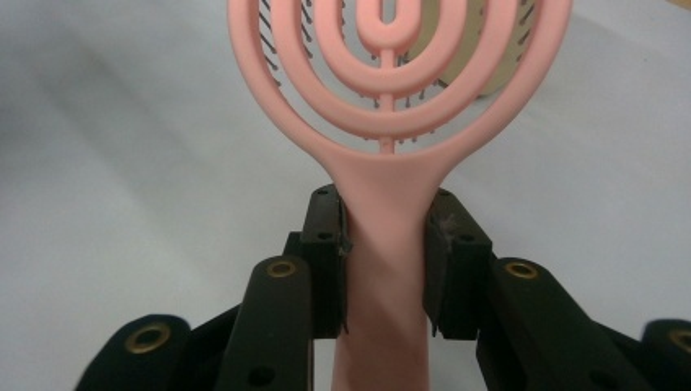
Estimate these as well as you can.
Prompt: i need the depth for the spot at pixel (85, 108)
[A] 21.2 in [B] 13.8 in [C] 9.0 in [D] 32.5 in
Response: C

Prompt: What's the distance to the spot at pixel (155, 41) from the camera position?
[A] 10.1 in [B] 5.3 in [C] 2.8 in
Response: A

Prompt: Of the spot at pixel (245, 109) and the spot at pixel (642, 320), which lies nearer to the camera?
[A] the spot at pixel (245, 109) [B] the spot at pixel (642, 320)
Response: B

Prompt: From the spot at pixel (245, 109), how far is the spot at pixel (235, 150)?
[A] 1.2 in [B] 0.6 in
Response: A

